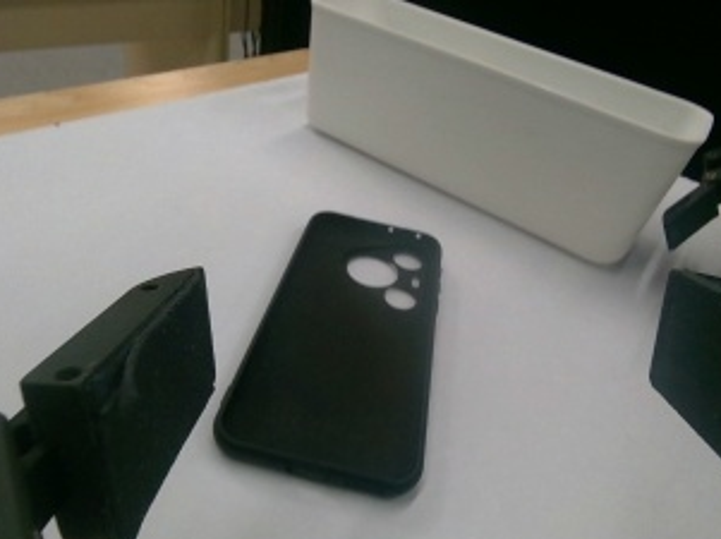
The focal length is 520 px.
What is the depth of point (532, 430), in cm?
22.5
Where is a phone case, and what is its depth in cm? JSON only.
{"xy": [324, 413], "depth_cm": 20.9}
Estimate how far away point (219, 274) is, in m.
0.263
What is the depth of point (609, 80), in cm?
36.3
